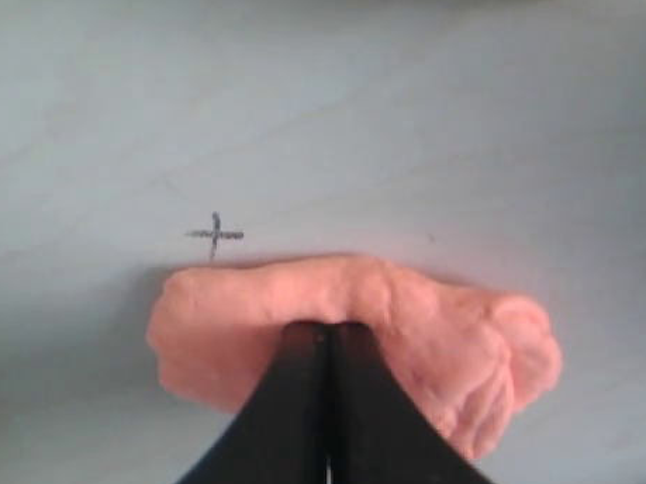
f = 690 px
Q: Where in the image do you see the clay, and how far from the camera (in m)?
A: <437, 338>, 0.108 meters
